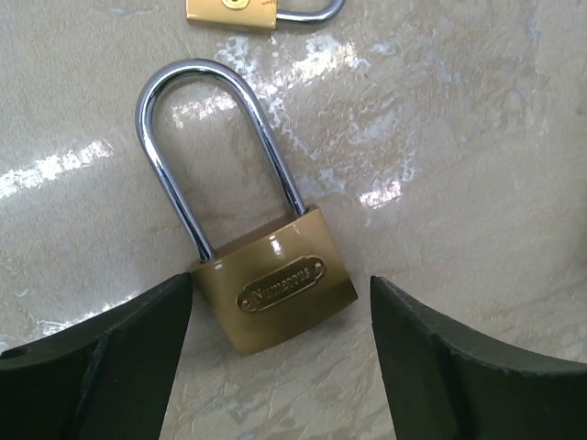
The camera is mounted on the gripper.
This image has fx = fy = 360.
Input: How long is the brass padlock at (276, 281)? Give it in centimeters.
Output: Roughly 12cm.
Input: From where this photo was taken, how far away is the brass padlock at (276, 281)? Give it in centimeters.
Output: Roughly 14cm.
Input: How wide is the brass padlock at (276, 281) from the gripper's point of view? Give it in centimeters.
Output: Roughly 5cm.
